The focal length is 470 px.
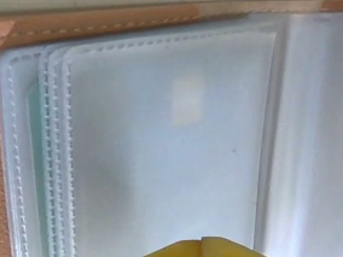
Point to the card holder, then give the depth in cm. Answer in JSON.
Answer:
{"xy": [155, 128], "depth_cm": 10.0}

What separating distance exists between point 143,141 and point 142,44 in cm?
2.1

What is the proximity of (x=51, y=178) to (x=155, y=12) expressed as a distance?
0.041 m

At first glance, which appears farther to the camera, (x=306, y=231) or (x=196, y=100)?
(x=306, y=231)

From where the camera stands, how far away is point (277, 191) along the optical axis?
136mm

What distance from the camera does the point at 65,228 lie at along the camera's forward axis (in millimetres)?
97

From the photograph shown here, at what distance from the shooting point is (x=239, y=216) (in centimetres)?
12.8

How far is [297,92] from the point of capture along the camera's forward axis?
0.126 m

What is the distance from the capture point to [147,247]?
0.112 m

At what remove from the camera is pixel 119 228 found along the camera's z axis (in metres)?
0.105

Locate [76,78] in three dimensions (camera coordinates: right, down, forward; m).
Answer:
(-0.017, -0.009, 0.086)

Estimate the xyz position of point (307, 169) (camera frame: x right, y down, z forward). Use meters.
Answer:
(0.041, 0.012, 0.142)

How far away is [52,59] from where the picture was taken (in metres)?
0.082

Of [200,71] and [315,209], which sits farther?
[315,209]

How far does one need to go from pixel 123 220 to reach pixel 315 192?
0.071 metres

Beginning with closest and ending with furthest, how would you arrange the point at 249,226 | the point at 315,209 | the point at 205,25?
the point at 205,25, the point at 249,226, the point at 315,209

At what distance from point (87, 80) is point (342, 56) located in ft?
0.267

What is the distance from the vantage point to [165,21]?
0.104m
